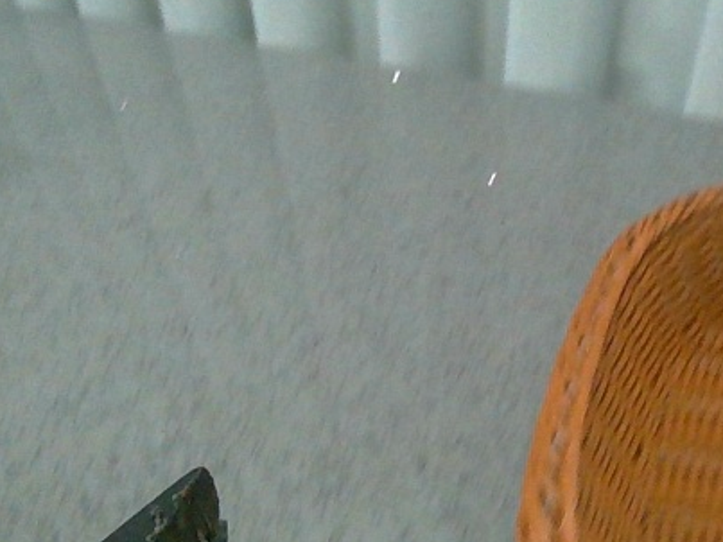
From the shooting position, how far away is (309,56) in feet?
2.542

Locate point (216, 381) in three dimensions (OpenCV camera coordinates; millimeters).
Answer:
(-72, 55, 363)

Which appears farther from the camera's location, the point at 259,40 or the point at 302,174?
the point at 259,40

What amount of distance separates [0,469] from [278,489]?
12.7cm

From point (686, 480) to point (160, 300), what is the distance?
0.298m

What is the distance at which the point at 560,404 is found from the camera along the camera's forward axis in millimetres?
234

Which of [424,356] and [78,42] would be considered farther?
[78,42]

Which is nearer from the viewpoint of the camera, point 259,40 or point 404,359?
point 404,359

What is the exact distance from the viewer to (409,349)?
0.368 meters

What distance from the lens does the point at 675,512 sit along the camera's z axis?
254 mm

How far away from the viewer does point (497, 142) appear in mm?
566

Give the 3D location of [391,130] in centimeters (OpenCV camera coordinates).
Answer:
(2.7, -11.5, 60.2)

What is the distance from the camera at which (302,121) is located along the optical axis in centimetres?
63.5

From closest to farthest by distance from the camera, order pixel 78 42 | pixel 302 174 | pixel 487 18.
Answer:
1. pixel 302 174
2. pixel 487 18
3. pixel 78 42

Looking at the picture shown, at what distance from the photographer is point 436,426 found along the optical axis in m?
0.321

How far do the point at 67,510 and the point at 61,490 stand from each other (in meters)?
0.012

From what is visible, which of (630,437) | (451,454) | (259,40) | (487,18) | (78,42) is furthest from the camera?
(78,42)

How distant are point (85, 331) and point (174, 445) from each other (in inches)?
4.47

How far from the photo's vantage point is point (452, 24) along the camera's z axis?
70.2 centimetres

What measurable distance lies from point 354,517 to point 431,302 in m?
0.148

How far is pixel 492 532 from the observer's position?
0.889 feet

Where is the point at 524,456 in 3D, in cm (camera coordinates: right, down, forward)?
(7.1, 8.0, 30.0)

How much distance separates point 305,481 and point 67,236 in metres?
0.281
